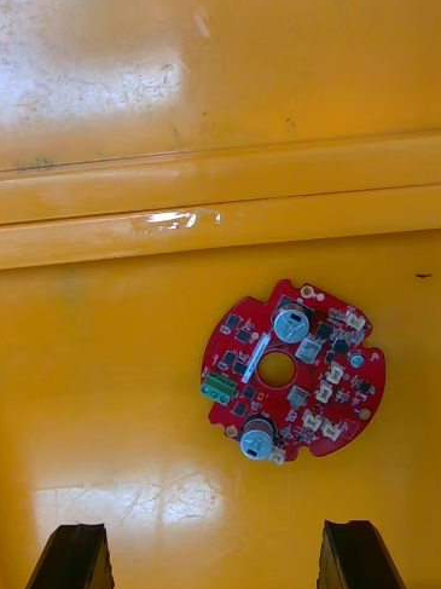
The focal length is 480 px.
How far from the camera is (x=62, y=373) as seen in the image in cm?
24.9

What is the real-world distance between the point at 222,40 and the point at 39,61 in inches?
3.20

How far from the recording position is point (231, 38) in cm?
21.0

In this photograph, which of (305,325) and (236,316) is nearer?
(305,325)

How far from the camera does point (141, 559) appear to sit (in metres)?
0.28

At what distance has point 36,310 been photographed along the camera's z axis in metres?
0.24

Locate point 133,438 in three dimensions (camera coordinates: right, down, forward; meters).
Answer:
(-0.048, 0.080, 0.259)

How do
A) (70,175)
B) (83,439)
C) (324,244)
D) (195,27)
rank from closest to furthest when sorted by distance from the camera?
1. (70,175)
2. (195,27)
3. (324,244)
4. (83,439)

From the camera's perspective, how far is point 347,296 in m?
0.24

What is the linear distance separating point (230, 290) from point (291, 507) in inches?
5.34

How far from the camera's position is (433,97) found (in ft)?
0.71

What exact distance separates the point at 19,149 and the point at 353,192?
15.3 centimetres

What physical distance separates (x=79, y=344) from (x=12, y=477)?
94mm

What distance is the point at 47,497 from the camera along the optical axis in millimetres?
270

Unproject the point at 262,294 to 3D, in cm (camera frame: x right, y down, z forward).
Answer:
(2.1, 0.0, 23.9)

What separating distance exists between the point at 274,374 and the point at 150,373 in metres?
0.07

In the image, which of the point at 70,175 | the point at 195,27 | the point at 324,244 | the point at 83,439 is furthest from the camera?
the point at 83,439

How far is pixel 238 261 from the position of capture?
0.23 metres

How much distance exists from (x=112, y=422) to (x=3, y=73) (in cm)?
17.8

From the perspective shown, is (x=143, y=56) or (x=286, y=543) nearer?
(x=143, y=56)

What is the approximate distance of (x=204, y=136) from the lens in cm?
22.0

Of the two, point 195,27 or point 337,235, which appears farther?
point 195,27

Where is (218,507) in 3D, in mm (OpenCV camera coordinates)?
(-1, 124, 271)
